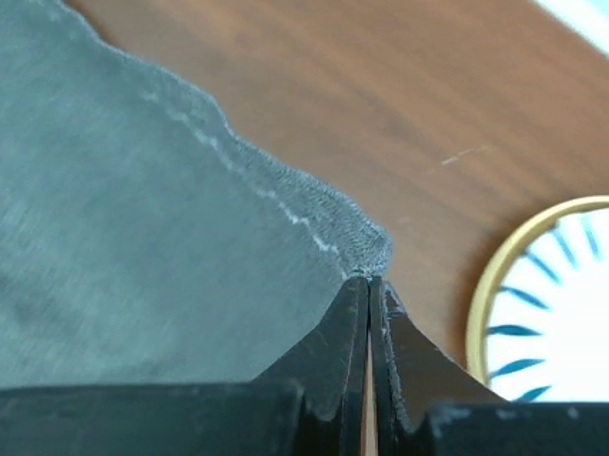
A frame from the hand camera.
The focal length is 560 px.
From this vantage point, how far off is pixel [170, 163] (centimetres)?

38.1 cm.

Could you work out the distance between pixel [126, 190] and pixel [243, 26] (centimetres)?

13.6 cm.

Camera distance of pixel [70, 61] (centimetres)?

38.4 cm.

How far from the camera would you say pixel [126, 190] is (centimetres)?

37.7 cm.

